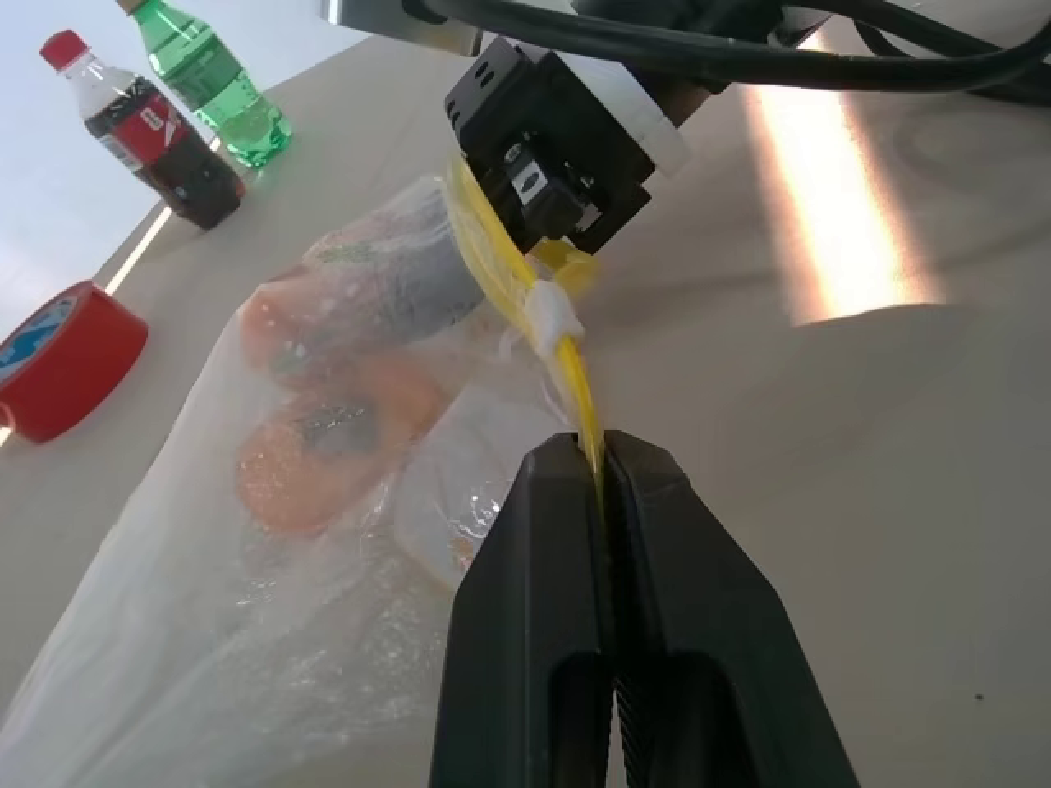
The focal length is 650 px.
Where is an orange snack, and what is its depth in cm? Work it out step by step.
Location: (345, 434)
Edges: (252, 510), (421, 370)
Size in pixels = √((421 − 252)² + (510 − 370)²) = 219 px
Real size ≈ 7.7 cm
Depth = focal length × real size ÷ size in pixels = 650 × 7.7 ÷ 219 = 22.9 cm
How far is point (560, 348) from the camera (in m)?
0.103
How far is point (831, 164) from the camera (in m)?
0.219
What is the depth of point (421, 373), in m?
0.223
